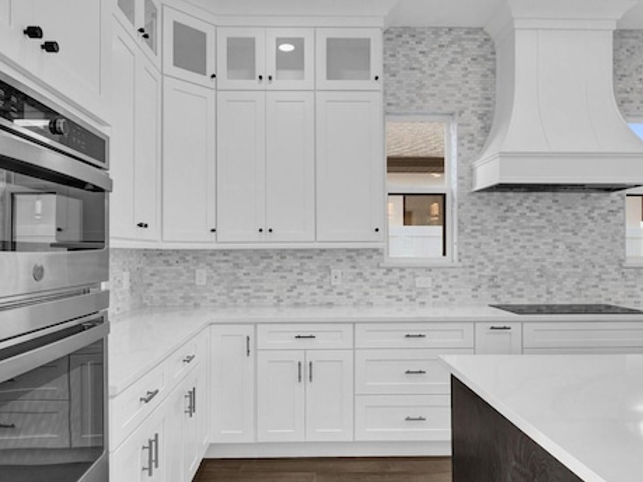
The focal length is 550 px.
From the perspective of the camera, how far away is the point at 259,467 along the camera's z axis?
3.23 m

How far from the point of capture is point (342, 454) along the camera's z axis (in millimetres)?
3375

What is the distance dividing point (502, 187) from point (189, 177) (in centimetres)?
201

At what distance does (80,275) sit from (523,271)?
3.32 m

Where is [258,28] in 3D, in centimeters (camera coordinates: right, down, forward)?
(-40, -134, 352)

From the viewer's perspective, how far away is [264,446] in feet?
11.0

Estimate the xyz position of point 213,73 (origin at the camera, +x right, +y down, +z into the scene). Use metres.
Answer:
(-0.68, -1.05, 3.49)

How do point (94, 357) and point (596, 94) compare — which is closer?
point (94, 357)

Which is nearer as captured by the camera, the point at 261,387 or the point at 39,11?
the point at 39,11

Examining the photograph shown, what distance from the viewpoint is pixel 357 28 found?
356 cm

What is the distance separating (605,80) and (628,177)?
0.68m

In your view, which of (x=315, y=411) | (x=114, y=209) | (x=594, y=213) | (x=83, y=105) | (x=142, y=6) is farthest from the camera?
(x=594, y=213)

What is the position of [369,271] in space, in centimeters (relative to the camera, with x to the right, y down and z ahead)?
(33, 21, 387)

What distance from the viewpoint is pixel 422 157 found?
4.02 m

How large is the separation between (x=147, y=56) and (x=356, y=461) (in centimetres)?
259

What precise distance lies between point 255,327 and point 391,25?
2277 mm

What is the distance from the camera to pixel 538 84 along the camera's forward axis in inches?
142

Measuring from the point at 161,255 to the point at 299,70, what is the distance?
154 cm

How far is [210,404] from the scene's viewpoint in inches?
128

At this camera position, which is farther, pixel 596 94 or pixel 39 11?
pixel 596 94

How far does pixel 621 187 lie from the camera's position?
3.63 meters

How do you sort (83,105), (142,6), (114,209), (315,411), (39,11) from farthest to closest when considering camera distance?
1. (315,411)
2. (142,6)
3. (114,209)
4. (83,105)
5. (39,11)

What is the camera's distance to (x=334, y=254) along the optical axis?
3845 millimetres
